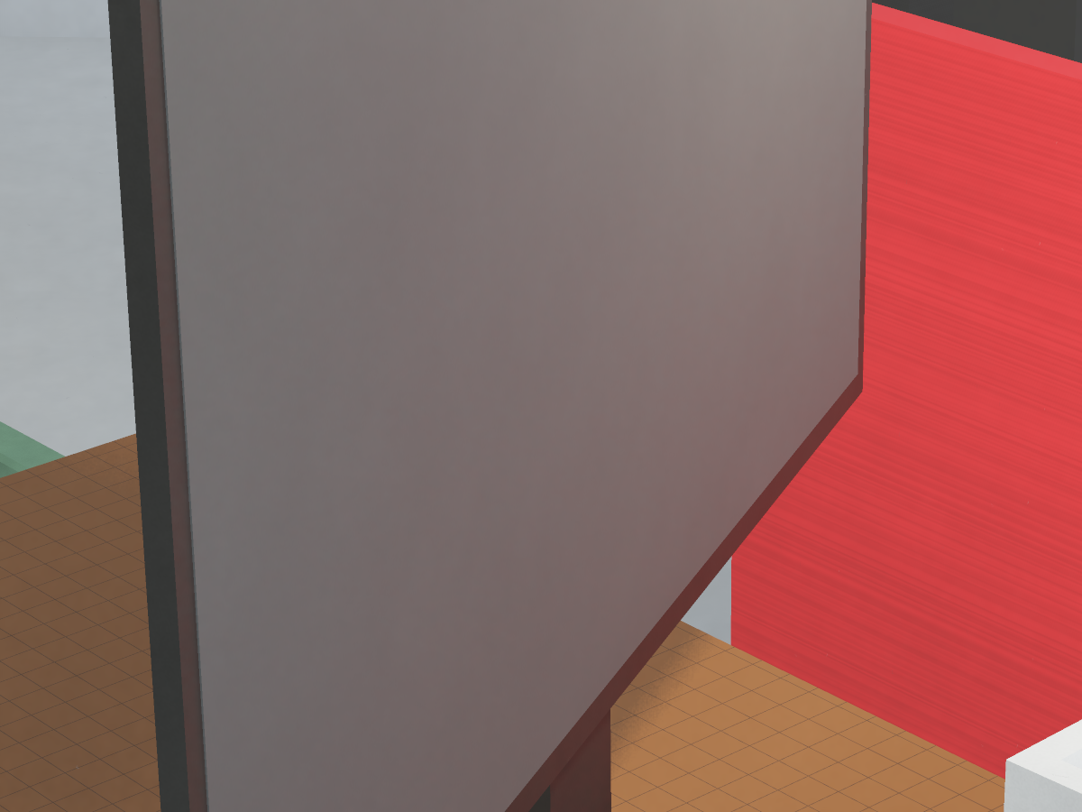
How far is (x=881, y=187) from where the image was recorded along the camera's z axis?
180.7 cm

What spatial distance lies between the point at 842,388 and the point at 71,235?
2.63 m

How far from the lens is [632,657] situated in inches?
45.37

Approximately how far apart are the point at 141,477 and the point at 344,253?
0.333 feet

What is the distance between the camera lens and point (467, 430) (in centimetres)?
98.4

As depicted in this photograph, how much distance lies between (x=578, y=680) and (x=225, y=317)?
0.31m

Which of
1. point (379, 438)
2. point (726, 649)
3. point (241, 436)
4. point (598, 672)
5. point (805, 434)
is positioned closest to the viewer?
point (241, 436)

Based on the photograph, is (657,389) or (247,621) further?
(657,389)

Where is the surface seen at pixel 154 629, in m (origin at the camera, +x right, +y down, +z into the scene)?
(-0.092, 0.053, 0.831)

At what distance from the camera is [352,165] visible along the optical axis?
885mm

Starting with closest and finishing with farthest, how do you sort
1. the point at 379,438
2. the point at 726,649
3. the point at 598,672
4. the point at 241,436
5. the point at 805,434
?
the point at 241,436 → the point at 379,438 → the point at 598,672 → the point at 805,434 → the point at 726,649

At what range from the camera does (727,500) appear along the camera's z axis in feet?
4.02

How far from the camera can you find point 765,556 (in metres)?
1.96

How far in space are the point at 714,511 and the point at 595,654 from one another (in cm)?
11.6

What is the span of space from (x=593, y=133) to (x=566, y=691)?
7.01 inches

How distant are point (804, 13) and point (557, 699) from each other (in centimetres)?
28.8

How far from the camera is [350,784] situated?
3.080ft

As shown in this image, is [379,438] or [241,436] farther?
[379,438]

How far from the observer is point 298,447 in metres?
0.88

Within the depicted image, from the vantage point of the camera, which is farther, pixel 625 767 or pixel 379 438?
pixel 625 767

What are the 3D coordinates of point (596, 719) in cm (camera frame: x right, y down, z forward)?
(1.8, 10.1, 112.6)

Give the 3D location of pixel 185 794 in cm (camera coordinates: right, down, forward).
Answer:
(-8.6, 9.4, 84.6)

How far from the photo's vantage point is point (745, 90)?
1182mm
